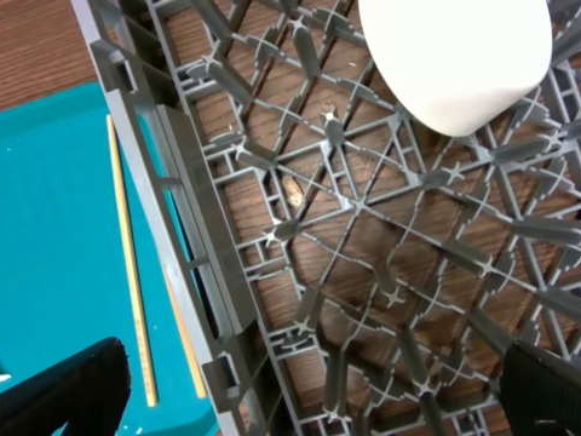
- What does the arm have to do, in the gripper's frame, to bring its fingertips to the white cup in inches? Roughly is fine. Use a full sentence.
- Seen from the gripper's frame, the fingertips reach the white cup by moving 3 in right, 3 in up and 5 in forward.
